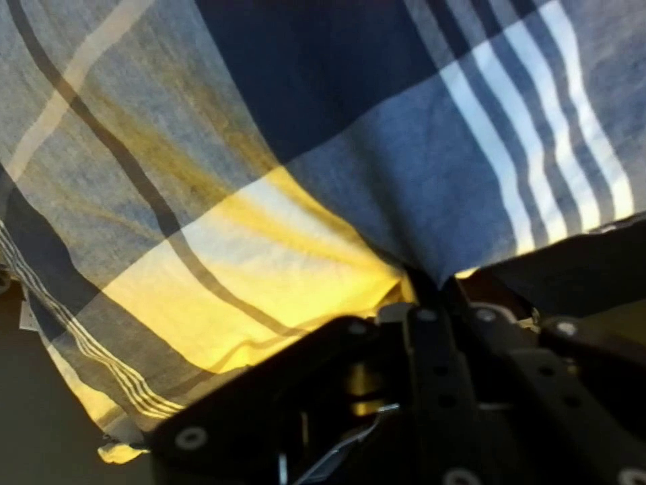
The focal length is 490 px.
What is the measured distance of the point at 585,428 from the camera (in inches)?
3.09

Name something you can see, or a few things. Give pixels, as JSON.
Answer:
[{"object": "pillow", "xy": [168, 169]}]

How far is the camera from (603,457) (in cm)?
7.1

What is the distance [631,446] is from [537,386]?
0.019 meters

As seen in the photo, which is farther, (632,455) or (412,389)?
(412,389)

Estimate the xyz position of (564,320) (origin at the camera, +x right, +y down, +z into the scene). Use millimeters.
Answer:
(59, 19, 120)

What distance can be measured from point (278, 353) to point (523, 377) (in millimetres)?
51

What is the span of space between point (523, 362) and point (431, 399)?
2.4cm

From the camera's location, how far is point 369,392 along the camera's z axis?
0.123 meters

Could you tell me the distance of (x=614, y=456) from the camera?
0.234 feet

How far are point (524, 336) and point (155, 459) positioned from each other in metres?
0.087

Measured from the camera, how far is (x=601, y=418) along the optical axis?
8.1 cm

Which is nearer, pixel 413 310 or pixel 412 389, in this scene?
pixel 412 389

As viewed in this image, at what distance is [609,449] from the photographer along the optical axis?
7.3cm

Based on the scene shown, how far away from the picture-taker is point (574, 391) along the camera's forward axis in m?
0.090

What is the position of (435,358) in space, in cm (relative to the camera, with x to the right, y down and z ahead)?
(2.3, 2.4, 10.1)

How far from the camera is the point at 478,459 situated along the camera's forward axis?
0.072 m

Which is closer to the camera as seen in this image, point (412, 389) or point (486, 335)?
point (412, 389)
